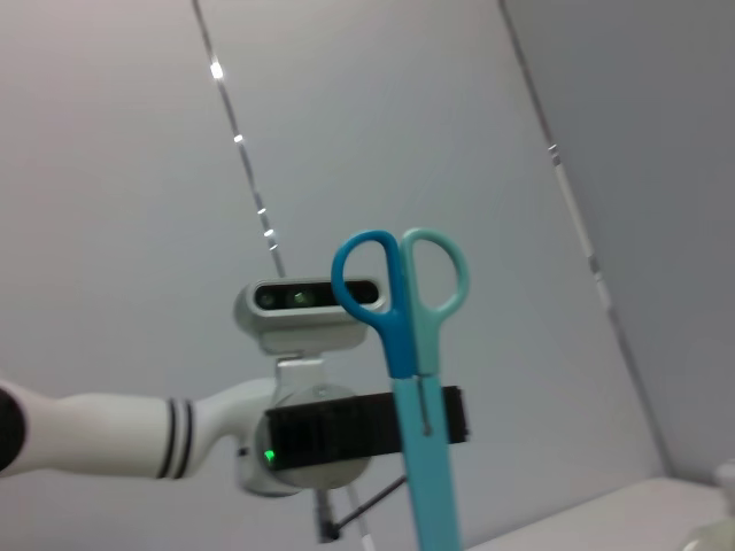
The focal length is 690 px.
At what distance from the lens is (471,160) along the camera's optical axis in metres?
0.93

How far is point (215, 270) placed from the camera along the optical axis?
0.85m

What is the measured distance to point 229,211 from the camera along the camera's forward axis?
86.7 cm

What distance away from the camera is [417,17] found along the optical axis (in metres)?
0.94

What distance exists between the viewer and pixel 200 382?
2.724ft

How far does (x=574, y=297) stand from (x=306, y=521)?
0.44 m

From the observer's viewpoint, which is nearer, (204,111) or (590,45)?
(590,45)

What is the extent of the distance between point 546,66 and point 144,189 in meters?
0.52

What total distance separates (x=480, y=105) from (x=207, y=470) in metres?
0.58

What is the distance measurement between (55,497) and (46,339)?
17.7cm

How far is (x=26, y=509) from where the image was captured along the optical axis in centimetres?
77.5

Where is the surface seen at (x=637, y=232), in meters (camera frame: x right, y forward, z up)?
(0.302, 0.806, 0.051)

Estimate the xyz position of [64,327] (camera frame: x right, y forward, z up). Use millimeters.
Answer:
(-357, 807, -58)

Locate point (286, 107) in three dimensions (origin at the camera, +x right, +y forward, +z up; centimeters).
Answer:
(-11.4, 89.8, 21.9)

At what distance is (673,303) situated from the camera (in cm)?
78.1

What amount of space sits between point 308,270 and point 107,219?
246 mm

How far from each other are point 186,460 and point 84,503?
1.258 feet

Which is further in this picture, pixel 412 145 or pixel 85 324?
pixel 412 145

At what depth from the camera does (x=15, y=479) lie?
77.7cm

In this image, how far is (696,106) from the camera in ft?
2.15
